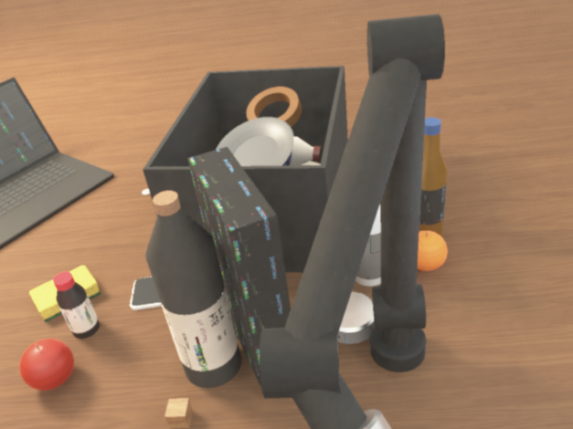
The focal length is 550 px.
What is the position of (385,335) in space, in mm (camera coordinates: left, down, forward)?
(-140, 172, 788)

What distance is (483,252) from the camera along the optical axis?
981 millimetres

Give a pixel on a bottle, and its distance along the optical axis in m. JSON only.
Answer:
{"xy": [432, 180], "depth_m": 0.937}

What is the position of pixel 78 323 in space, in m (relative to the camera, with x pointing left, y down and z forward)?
(0.337, 0.177, 0.896)

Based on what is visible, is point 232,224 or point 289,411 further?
point 289,411

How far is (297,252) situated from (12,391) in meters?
0.498

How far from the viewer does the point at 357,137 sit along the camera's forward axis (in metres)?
0.512

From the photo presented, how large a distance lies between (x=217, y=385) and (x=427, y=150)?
0.502 meters

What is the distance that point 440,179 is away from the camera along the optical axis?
941 mm

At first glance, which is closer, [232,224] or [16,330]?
[232,224]

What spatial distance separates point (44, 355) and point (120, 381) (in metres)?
0.117

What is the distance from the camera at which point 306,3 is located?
230.3 centimetres

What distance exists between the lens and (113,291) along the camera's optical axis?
1002mm

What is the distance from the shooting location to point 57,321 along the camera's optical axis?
37.63 inches

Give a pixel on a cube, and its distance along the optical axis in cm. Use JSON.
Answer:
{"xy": [178, 413], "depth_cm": 75.1}

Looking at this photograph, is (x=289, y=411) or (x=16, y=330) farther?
(x=16, y=330)

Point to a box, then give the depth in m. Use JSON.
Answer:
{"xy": [243, 247], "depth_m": 0.632}

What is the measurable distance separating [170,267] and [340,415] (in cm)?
29.7

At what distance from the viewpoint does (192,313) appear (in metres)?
0.719

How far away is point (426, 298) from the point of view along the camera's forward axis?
2.975 ft
